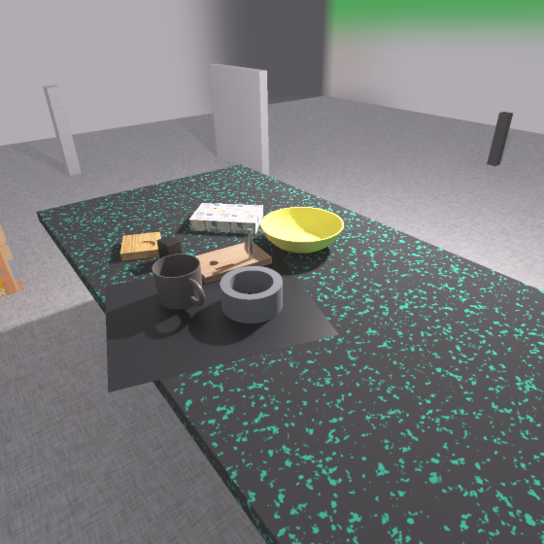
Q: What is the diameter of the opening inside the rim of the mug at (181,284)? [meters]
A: 0.079 metres
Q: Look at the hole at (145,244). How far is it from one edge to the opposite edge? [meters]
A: 0.040 metres
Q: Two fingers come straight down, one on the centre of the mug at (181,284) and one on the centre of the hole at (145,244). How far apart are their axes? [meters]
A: 0.207 metres
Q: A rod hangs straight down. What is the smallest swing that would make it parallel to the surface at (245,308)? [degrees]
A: 0 degrees
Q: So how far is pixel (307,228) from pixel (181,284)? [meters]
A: 0.379 metres
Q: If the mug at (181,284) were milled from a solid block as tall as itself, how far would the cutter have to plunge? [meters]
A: 0.060 metres
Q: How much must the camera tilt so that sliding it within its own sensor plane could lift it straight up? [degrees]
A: 31 degrees
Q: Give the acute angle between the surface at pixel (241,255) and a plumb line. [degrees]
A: 90 degrees
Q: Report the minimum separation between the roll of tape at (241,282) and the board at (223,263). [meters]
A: 0.055 metres
